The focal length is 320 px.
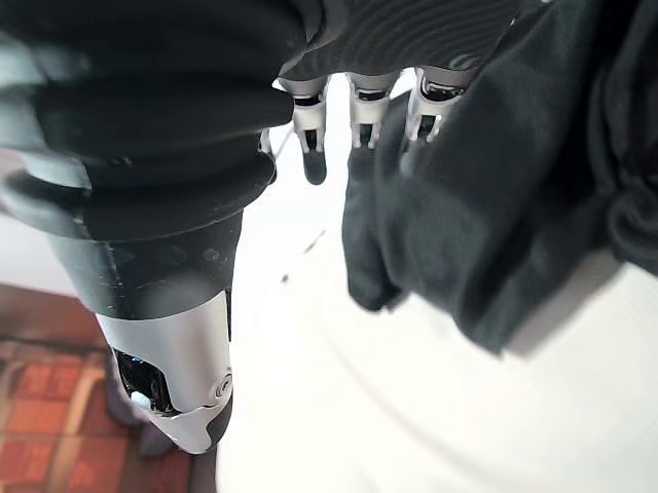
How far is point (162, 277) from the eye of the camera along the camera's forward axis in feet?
0.21

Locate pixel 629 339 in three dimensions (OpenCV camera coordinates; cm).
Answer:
(21.1, 5.2, 21.6)

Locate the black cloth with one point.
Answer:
[484, 205]

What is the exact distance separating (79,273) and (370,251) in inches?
12.27

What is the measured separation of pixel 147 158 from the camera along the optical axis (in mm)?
51

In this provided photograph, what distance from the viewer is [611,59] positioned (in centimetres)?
17.5

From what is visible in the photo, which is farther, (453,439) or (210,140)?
(453,439)

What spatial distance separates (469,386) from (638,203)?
0.19m

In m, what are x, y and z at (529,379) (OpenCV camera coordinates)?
(0.172, 0.094, 0.259)

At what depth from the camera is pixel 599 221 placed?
8.01 inches

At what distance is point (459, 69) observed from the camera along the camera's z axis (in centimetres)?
9.4

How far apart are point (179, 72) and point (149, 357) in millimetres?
60

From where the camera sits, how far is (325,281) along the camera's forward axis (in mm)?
489

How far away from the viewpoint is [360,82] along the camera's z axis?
11.8cm

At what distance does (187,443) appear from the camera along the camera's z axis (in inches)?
3.75

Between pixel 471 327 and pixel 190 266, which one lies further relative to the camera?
pixel 471 327

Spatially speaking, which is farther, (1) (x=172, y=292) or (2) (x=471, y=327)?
(2) (x=471, y=327)

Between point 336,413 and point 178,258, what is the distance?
41.3cm
